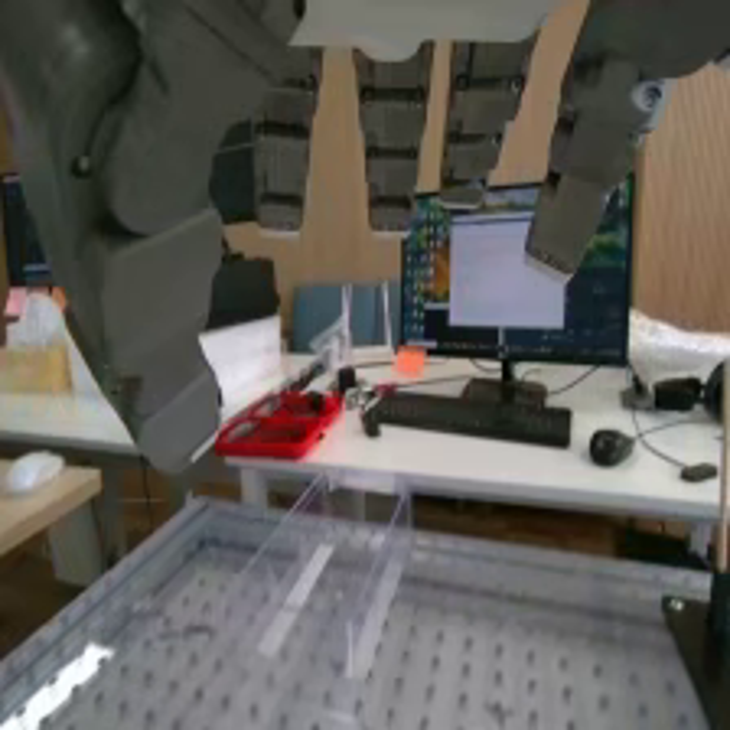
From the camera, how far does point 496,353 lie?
111.0cm

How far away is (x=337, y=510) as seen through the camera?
51.6cm

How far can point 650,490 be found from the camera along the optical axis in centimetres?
72.1

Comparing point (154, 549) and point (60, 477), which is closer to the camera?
point (154, 549)

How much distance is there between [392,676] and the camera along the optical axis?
1.153ft

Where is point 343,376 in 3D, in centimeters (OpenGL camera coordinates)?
(-7.1, -2.6, -122.2)

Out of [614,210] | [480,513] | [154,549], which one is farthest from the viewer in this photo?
[480,513]

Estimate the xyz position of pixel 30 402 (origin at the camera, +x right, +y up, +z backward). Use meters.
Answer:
(-0.971, -0.084, -1.269)

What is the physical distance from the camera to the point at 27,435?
41.52 inches

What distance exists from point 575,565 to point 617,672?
4.50 inches

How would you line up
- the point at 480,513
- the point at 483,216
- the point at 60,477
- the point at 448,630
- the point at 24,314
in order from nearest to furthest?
the point at 448,630
the point at 60,477
the point at 483,216
the point at 24,314
the point at 480,513

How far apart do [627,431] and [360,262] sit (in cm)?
224.8

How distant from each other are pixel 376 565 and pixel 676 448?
73.9 centimetres

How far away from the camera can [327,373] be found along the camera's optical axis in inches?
52.73

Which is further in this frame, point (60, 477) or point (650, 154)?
point (650, 154)

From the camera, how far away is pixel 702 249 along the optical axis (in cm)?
224.4

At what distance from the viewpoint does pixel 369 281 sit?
2988 millimetres

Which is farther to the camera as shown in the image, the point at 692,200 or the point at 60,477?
the point at 692,200

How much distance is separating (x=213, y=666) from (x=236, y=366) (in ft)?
3.259

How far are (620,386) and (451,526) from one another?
1.097 m

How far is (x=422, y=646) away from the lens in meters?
0.375

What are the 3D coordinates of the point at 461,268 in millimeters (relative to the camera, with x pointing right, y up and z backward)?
(234, 183, -1143)

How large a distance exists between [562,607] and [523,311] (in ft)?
2.465
